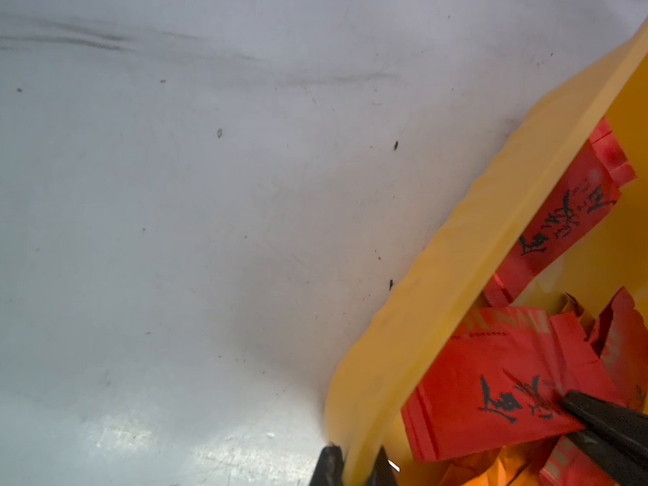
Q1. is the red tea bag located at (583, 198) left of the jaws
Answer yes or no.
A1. no

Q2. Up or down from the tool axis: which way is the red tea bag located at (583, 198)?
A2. up

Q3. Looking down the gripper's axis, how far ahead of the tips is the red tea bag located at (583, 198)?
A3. ~5.5 cm

